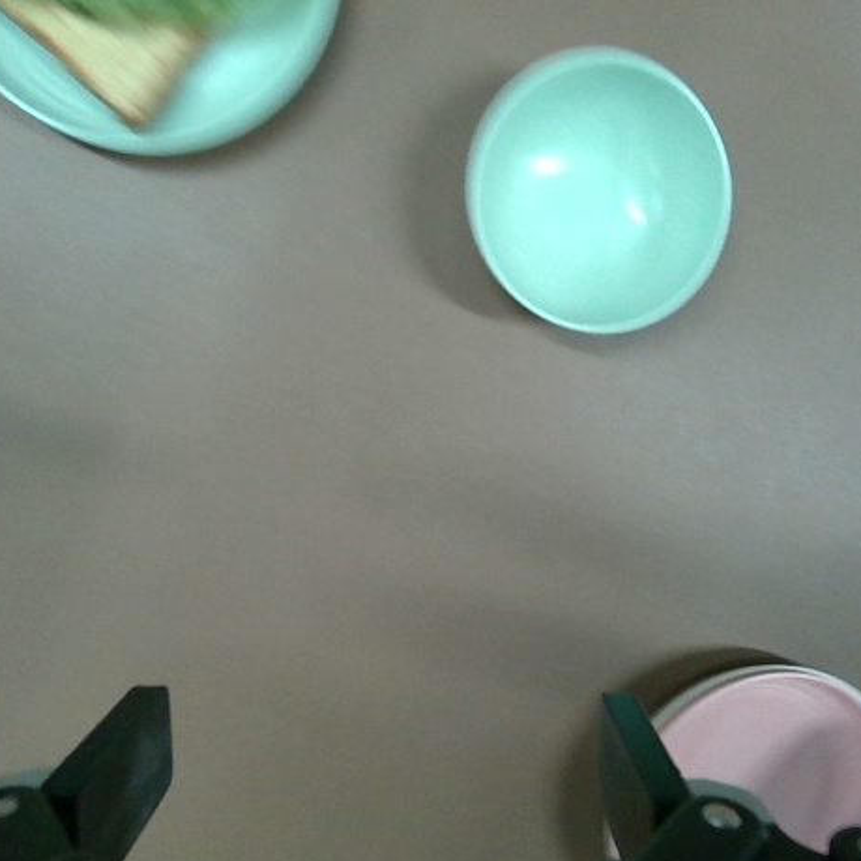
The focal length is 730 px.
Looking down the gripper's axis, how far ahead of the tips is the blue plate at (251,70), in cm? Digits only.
23.0
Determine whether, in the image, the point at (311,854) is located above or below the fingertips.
below
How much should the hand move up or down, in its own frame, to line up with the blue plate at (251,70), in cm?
24.3 up
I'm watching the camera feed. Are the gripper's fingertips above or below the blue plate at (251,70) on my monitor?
below
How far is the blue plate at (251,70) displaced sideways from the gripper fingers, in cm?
8.3 left
